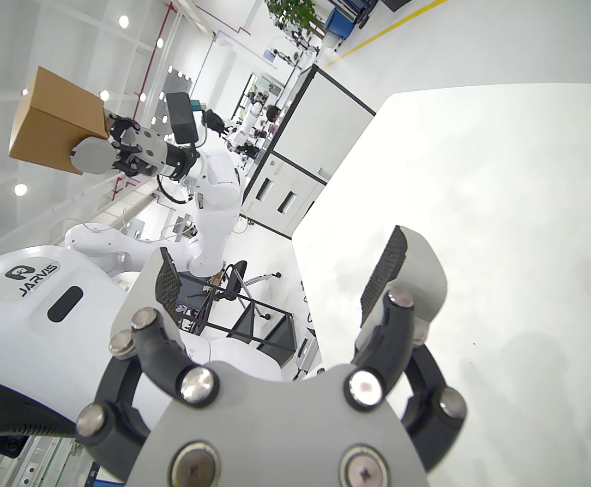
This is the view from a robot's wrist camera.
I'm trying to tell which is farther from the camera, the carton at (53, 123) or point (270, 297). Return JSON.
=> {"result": "point (270, 297)"}
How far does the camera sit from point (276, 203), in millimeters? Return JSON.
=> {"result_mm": 1126}
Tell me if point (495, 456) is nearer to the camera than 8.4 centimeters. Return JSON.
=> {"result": false}
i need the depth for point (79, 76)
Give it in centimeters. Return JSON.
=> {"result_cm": 418.0}
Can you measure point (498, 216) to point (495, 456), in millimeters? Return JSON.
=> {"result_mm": 271}
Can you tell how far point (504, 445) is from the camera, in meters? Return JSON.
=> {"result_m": 0.178}
